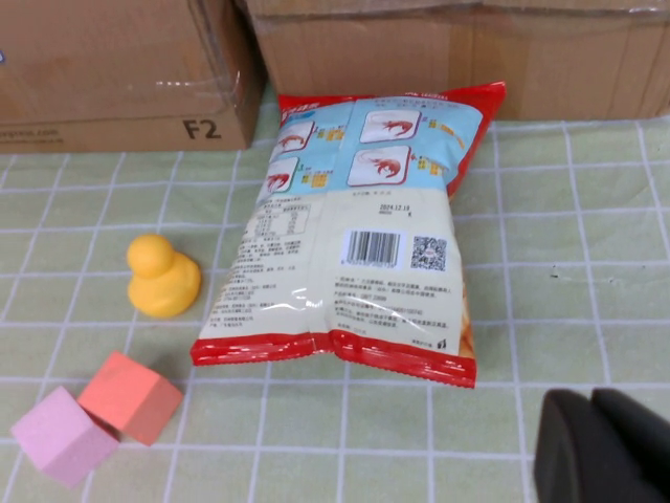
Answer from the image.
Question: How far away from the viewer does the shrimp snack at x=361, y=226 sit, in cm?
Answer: 35.1 centimeters

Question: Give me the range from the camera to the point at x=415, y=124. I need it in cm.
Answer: 38.6 centimeters

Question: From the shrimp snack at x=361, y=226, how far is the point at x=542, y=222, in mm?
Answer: 136 millimeters

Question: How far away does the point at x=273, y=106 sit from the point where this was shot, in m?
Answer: 0.514 meters

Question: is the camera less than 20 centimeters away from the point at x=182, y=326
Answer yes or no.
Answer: No

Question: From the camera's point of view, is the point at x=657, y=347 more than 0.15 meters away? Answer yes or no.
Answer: Yes

